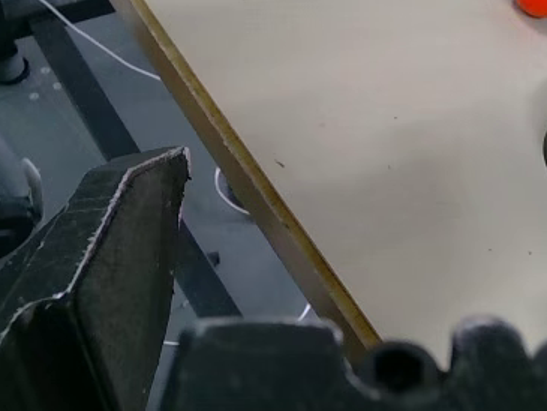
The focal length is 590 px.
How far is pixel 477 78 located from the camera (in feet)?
0.695

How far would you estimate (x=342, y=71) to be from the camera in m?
0.207

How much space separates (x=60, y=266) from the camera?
2.56 inches

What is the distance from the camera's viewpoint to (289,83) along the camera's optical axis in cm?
20.2

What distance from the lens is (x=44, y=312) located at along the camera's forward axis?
0.061 m

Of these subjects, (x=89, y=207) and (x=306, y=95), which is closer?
(x=89, y=207)

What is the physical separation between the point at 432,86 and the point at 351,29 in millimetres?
38

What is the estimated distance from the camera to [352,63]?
20.9 cm

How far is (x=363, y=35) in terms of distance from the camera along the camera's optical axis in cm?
21.6

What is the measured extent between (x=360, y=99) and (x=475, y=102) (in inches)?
1.69

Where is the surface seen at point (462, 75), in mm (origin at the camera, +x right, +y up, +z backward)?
(70, 48, -212)

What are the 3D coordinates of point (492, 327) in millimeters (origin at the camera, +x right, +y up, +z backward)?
(21, -12, -57)

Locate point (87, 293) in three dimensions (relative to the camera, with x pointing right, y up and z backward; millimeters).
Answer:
(-19, -9, -63)

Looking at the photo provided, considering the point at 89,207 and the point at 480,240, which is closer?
the point at 89,207

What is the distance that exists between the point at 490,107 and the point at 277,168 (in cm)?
8.3

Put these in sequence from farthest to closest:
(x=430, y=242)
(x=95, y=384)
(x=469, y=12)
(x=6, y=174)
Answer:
1. (x=6, y=174)
2. (x=469, y=12)
3. (x=430, y=242)
4. (x=95, y=384)

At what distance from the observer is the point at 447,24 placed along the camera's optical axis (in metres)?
0.224

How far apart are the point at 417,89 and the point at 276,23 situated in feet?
0.188

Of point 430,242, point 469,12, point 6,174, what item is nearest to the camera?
point 430,242

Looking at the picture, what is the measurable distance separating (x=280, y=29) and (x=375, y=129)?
54 mm

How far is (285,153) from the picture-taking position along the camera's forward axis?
18.9 cm

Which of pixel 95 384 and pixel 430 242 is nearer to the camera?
pixel 95 384

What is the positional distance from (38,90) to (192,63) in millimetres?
838
